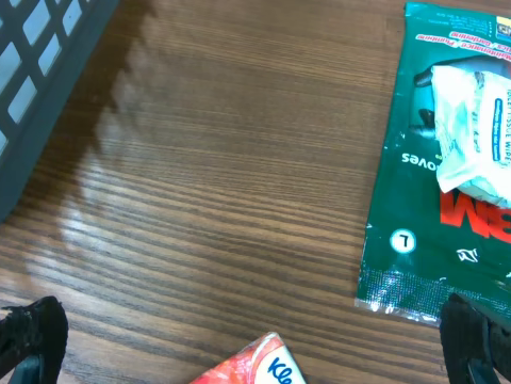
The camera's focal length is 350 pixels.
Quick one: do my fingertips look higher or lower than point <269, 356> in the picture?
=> higher
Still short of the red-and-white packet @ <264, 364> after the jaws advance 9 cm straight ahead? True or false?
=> false
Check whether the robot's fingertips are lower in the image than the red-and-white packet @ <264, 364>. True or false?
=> false
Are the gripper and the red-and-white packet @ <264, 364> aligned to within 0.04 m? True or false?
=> false
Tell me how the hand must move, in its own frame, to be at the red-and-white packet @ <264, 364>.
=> 0.2 cm right; 8.2 cm down; 4.8 cm forward
